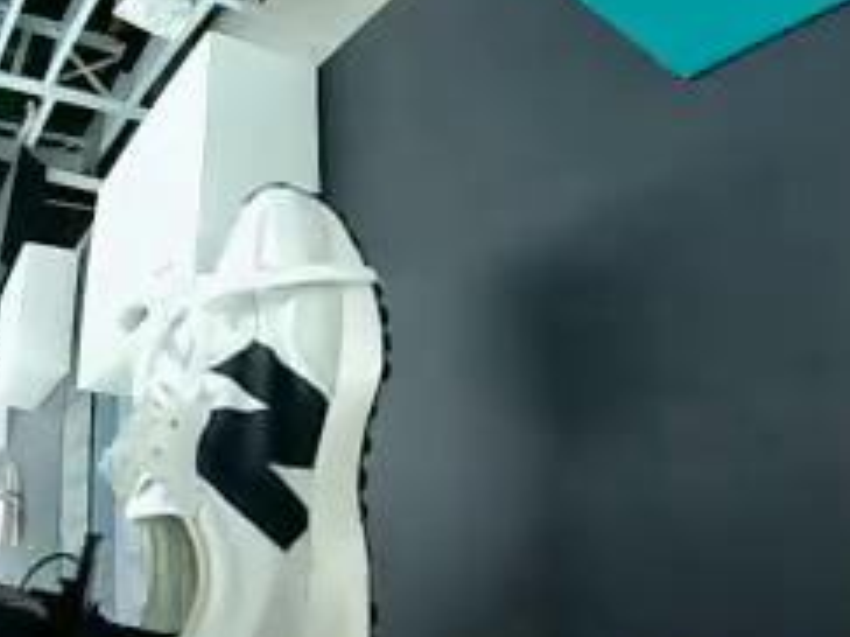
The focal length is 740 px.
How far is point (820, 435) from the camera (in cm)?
32.9
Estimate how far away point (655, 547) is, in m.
0.401
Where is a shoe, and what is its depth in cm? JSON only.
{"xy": [239, 474], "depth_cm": 32.8}
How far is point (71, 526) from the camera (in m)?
1.435
